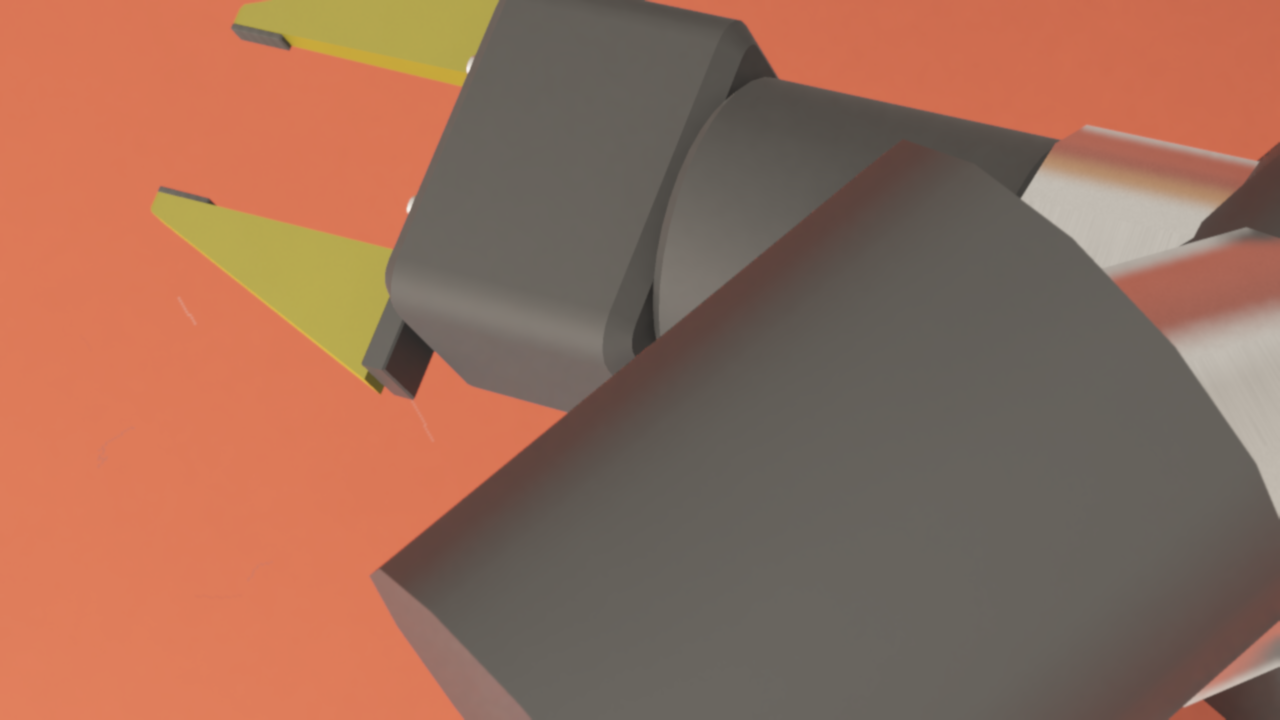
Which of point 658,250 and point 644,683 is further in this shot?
point 658,250

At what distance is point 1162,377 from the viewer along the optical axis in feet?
1.550

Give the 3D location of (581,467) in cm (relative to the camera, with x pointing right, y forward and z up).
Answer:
(-0.9, 48.1, -1.6)

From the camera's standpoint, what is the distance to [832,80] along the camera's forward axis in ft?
2.942

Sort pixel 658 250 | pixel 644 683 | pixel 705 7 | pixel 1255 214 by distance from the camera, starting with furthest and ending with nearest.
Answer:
1. pixel 705 7
2. pixel 658 250
3. pixel 1255 214
4. pixel 644 683

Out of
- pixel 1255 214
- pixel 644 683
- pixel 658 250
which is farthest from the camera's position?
pixel 658 250

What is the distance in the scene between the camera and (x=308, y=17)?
28.26 inches

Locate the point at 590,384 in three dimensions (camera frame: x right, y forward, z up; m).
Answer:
(-0.010, 0.655, -0.005)

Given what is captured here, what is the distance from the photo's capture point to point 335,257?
69.0cm

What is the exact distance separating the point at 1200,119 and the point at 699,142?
29.9cm

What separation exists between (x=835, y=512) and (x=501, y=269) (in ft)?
0.636

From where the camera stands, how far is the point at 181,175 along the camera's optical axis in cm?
88.7

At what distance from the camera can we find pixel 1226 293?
1.789ft

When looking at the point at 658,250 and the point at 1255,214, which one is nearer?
the point at 1255,214

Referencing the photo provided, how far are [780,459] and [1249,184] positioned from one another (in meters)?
0.164

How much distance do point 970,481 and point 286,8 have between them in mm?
303

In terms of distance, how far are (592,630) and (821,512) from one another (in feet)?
0.126

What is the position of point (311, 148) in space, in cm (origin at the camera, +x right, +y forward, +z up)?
(-9.3, 89.0, 6.0)

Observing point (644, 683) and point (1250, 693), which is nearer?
point (644, 683)

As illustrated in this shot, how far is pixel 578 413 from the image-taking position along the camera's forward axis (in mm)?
496

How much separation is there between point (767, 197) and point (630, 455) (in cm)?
15.8

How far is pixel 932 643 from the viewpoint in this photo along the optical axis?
0.464 meters

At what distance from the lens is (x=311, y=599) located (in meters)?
0.851
